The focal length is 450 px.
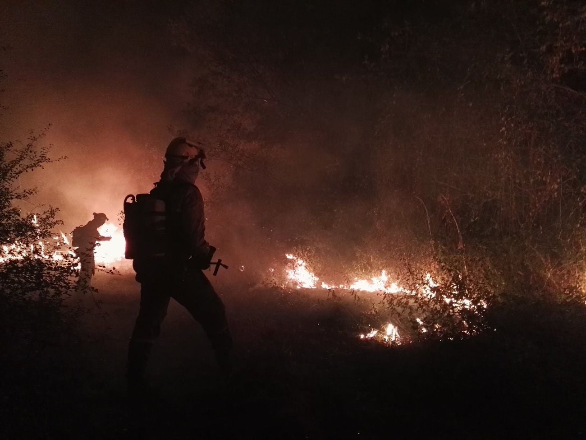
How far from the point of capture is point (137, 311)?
24.5 ft

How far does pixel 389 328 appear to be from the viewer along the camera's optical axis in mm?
6090

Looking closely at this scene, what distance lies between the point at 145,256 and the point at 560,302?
18.8 ft

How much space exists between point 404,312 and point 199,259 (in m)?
3.43

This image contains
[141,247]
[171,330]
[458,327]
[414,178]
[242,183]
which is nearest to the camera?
[141,247]

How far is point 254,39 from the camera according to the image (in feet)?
31.2

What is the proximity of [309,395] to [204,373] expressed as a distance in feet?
3.89

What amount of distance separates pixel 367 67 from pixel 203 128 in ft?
15.3

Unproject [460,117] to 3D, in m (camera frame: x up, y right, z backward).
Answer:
(1.56, 2.55, -6.88)

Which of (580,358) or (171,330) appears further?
(171,330)

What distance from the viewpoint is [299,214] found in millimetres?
9844

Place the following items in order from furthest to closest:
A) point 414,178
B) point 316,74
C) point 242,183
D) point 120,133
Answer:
point 120,133, point 242,183, point 316,74, point 414,178

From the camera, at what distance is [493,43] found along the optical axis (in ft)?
20.9

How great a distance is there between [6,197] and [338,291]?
19.0ft

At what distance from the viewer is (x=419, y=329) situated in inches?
211

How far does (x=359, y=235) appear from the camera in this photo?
8914 millimetres

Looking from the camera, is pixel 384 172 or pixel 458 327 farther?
pixel 384 172

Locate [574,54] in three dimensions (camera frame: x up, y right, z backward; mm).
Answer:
(2283, 3892, -6238)

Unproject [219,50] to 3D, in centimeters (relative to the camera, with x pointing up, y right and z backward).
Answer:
(372, -161, -992)

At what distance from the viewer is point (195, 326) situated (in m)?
6.42

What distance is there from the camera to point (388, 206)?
820cm

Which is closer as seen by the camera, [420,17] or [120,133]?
[420,17]

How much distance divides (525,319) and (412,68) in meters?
4.11
